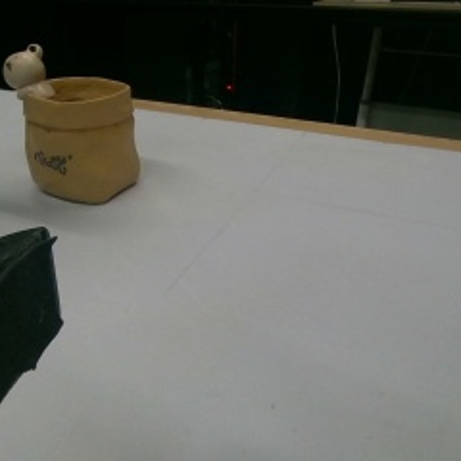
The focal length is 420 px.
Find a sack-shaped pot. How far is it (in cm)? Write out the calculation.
Position in the image: (81, 141)
Edge pixels: (25, 148), (133, 133)
Size in the image = √((133 - 25)² + (148 - 133)²) = 109 px
Physical size ≈ 8.0 cm
Depth = focal length · physical size / size in the image = 420 · 8.0 / 109 = 30.8 cm
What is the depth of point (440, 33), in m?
1.427
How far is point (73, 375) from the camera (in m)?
0.181
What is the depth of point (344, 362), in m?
0.185
